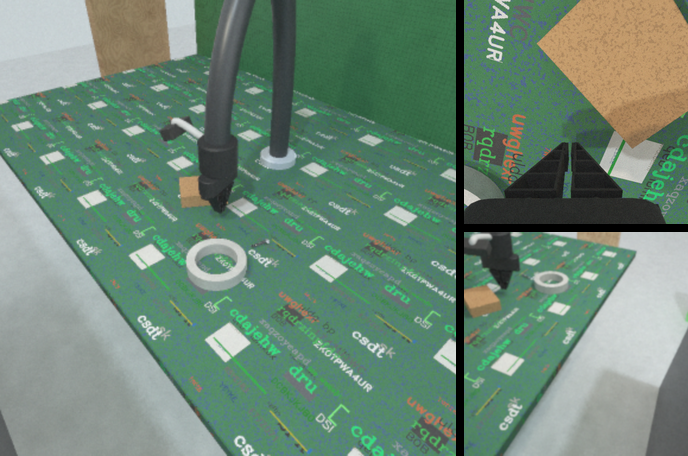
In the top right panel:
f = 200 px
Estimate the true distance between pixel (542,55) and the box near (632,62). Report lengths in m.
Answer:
Around 0.069 meters.
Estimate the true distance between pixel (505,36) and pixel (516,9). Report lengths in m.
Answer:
Around 0.020 meters.
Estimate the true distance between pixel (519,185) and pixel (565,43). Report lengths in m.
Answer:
Around 0.088 meters.
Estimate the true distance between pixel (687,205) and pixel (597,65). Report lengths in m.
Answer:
Around 0.192 meters.
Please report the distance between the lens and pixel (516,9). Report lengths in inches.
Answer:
Around 5.6 inches.
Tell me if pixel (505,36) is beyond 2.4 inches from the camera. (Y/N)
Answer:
Y.
